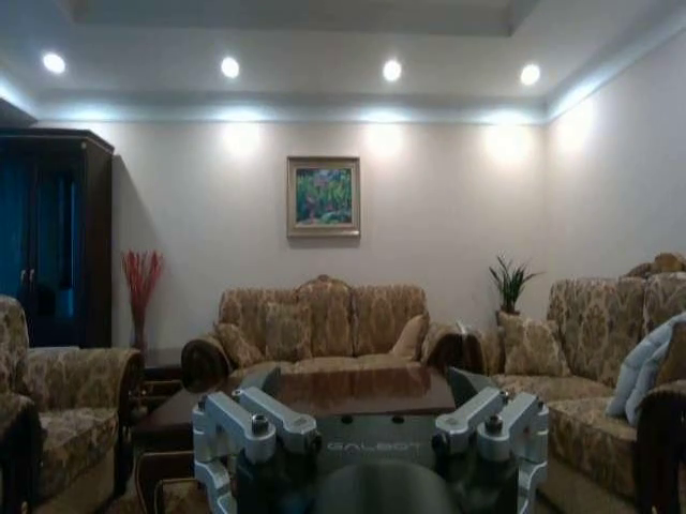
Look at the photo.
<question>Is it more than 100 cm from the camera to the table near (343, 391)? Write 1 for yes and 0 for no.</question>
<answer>1</answer>
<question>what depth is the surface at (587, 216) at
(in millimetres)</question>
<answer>~3311 mm.</answer>
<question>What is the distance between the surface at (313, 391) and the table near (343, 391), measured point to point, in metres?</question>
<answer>~0.174 m.</answer>
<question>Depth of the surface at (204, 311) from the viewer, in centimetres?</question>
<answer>~357.8 cm.</answer>
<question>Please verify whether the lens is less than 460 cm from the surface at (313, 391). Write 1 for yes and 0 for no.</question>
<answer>1</answer>
